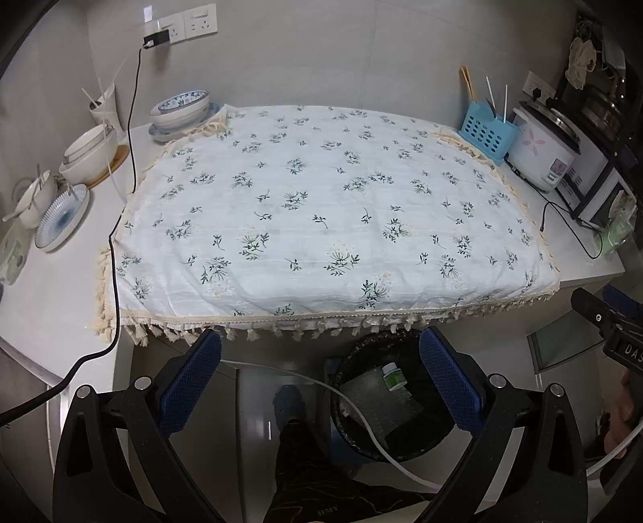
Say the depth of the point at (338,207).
0.361 metres.
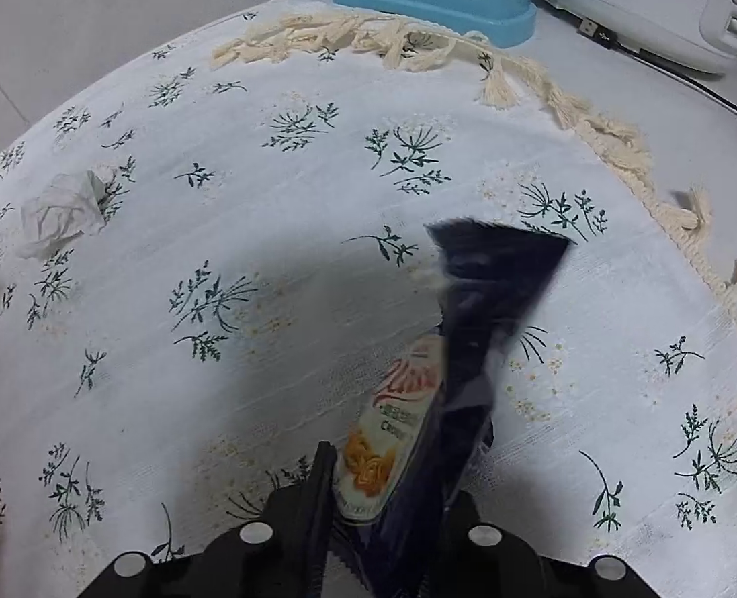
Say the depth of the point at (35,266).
0.184 metres.
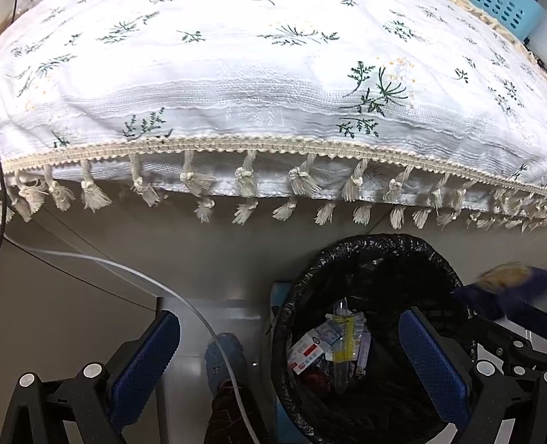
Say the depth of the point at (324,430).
0.233 metres.
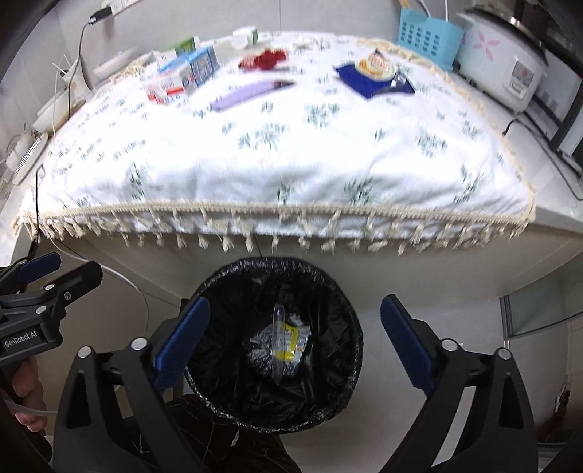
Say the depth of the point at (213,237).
0.255 metres.
